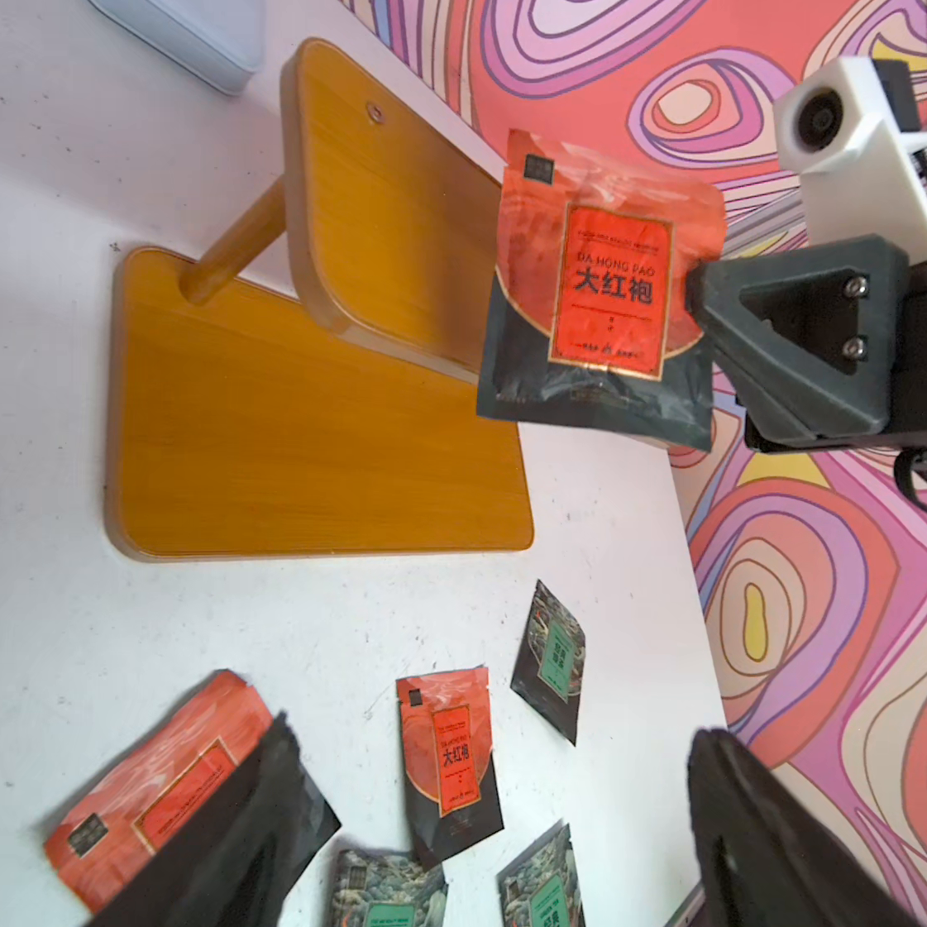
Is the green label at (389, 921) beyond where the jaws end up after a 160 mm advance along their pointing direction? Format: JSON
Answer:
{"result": false}
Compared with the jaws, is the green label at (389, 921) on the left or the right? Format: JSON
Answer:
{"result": "left"}
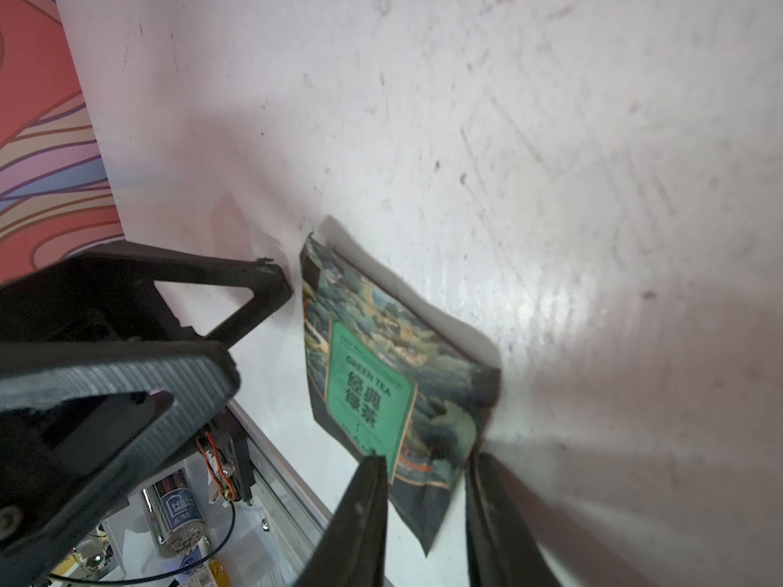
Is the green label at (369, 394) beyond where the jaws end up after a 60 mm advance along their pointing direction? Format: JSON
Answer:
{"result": false}
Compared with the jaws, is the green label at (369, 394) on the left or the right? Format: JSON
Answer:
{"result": "left"}
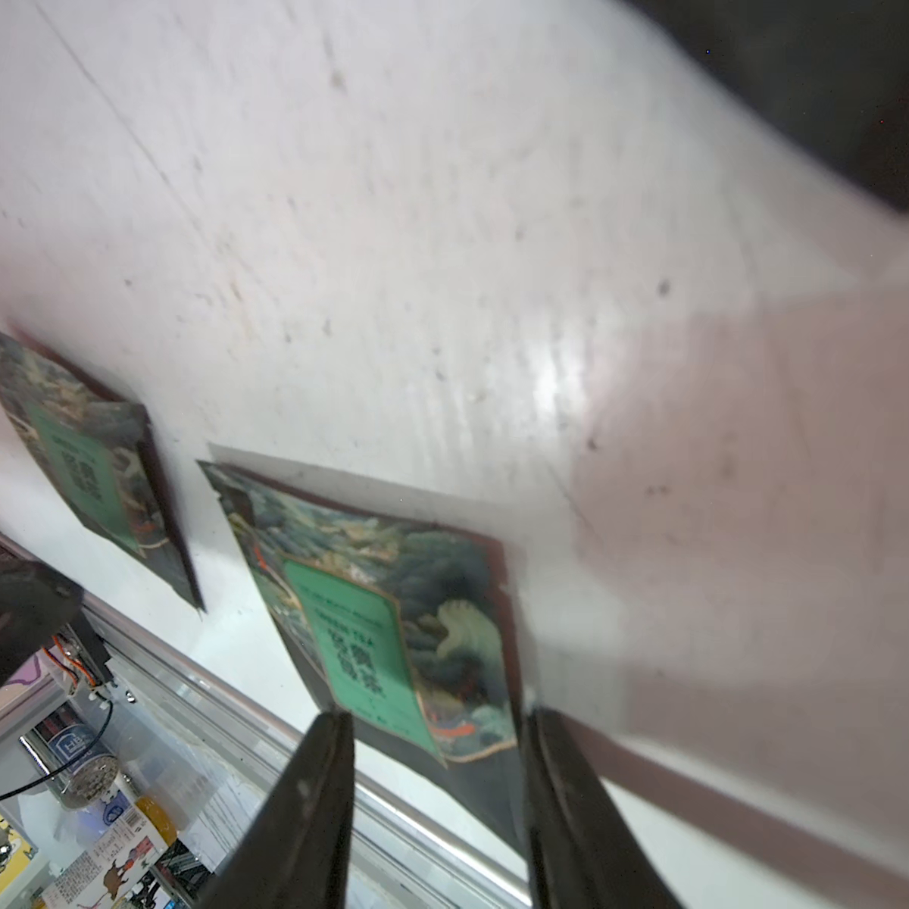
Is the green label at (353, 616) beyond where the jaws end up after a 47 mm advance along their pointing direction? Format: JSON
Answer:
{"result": false}
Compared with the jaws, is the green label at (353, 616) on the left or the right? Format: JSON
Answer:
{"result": "left"}
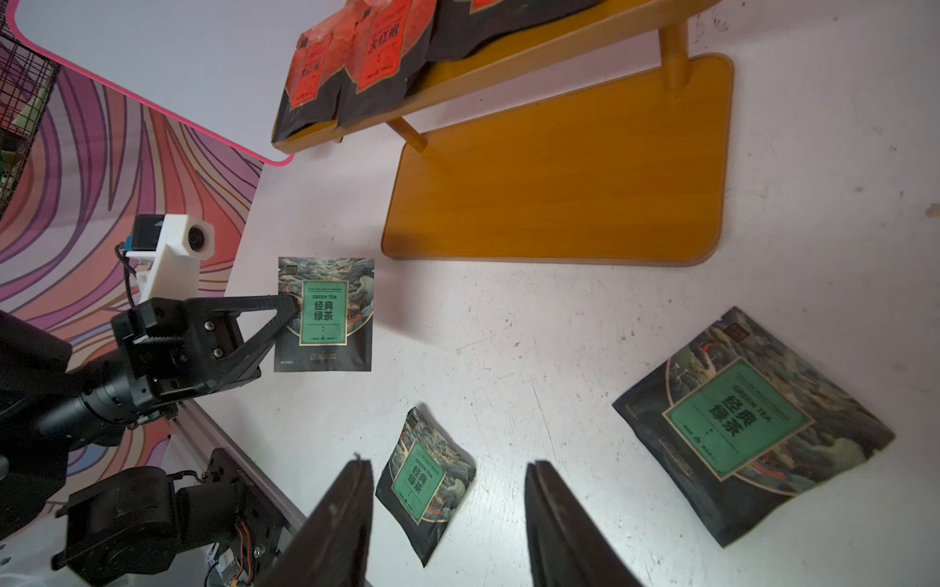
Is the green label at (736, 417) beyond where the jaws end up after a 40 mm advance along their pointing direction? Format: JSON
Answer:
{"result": true}
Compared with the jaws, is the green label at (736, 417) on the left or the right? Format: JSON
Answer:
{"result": "right"}
